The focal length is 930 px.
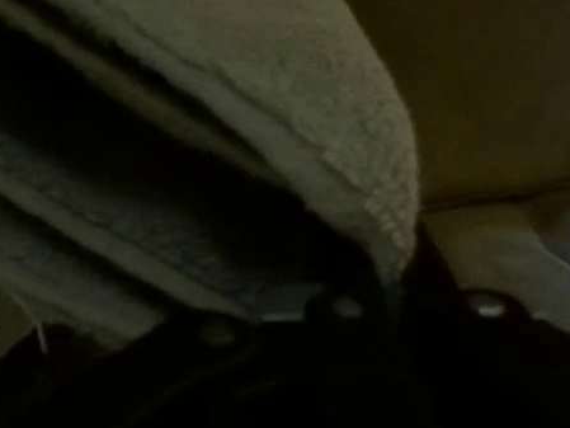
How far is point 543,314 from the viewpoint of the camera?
578 millimetres

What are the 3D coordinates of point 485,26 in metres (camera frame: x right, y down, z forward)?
(0.113, -0.108, 0.538)

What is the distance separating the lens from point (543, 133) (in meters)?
0.616

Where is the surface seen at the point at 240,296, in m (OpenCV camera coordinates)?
(-0.007, 0.013, 0.151)

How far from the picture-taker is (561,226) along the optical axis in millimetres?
654

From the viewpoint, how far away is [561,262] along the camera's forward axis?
2.063 feet

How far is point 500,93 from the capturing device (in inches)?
22.51

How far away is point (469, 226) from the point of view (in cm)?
61.1

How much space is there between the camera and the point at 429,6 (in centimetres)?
50.4

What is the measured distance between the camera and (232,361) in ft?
0.383

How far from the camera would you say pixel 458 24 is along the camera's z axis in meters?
0.525
